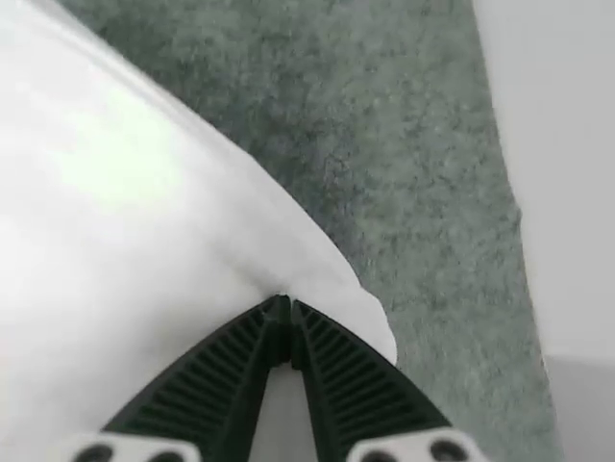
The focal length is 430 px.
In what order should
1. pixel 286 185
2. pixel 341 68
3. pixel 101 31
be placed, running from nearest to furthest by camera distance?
1. pixel 101 31
2. pixel 286 185
3. pixel 341 68

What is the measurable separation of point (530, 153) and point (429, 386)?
0.518ft

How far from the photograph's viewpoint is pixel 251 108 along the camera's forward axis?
198 millimetres

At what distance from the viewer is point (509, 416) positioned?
264 millimetres

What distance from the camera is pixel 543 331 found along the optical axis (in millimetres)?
286

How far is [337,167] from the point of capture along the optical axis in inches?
8.58

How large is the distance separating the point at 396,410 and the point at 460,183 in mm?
199

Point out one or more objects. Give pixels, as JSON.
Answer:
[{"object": "white shirt", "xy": [125, 241]}]

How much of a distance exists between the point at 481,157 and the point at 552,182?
4.5 cm

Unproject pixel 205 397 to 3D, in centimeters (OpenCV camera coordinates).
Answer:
(-2.3, 3.3, 8.8)

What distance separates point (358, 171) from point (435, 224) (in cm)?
5.8

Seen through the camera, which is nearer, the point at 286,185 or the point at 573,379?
the point at 286,185

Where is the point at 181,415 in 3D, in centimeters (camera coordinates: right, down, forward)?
(-2.6, 3.5, 8.2)

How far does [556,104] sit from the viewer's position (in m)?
0.26

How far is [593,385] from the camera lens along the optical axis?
0.28 m

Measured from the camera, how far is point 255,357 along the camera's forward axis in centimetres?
10.2

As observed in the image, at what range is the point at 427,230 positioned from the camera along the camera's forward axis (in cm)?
24.4

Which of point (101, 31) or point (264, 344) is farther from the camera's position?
point (101, 31)
